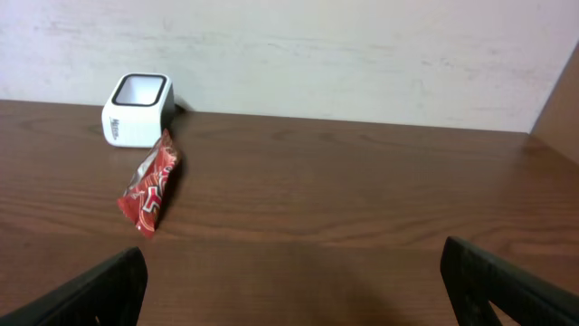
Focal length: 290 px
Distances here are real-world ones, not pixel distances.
The spot at 367,37 from the spot at 62,57, distance?
~575 millimeters
How far is the spot at 286,71 from where the picture was taken?
~569 millimeters
How far would I have to move to get from the spot at 286,71 to the spot at 89,257 in a straight line?
~437 millimeters
